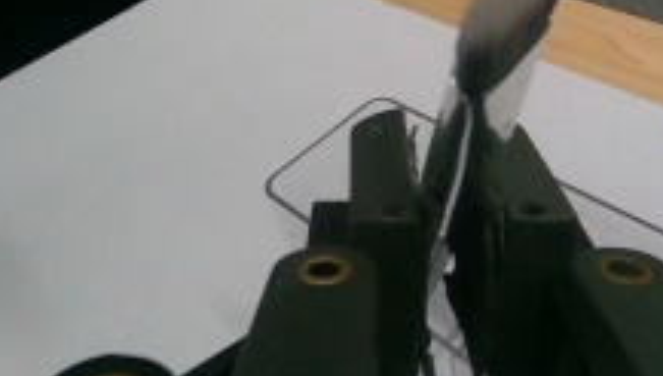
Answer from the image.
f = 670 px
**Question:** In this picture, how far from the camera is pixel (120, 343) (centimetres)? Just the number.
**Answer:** 32.9

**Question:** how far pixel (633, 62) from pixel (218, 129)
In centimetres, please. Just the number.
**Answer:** 27.2

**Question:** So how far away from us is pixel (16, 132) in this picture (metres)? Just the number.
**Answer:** 0.471

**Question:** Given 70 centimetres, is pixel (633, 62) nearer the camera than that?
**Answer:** yes

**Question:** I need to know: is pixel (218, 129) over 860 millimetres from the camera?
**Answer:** no

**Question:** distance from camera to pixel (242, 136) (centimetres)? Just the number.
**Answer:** 41.9

